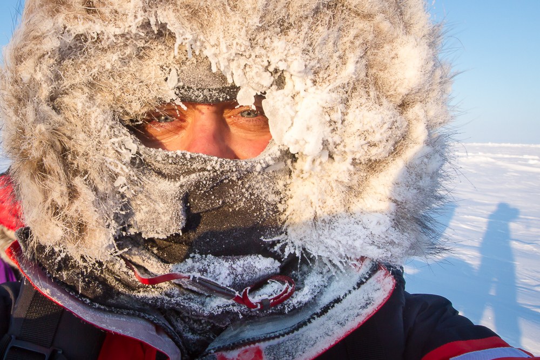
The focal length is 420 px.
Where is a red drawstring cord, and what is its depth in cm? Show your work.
Pixel: (224, 290)
Edges: (135, 275), (289, 296)
Size in pixels = sqrt((289 - 135)**2 + (296 - 275)**2) = 155 px
Real size ~ 13.3 cm
Depth = focal length * real size / size in pixels = 420 * 13.3 / 155 = 36.0 cm
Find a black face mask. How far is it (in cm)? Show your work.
Pixel: (210, 204)
Edges: (131, 206), (282, 201)
Size in pixels = sqrt((282 - 131)**2 + (206 - 201)**2) = 151 px
Real size ~ 13.7 cm
Depth = focal length * real size / size in pixels = 420 * 13.7 / 151 = 38.1 cm
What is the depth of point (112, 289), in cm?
35.4
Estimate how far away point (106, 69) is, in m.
0.346
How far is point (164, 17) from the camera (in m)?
0.331
